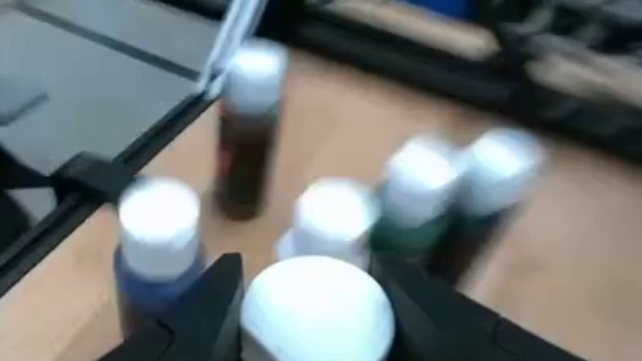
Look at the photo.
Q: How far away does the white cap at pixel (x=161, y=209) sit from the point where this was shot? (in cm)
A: approx. 17.1cm
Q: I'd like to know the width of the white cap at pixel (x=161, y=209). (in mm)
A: approx. 24mm
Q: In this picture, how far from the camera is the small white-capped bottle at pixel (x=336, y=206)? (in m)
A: approx. 0.180m
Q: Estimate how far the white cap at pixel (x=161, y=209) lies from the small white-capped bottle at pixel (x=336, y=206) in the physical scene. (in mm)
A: approx. 59mm
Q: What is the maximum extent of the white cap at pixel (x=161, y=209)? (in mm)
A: approx. 34mm
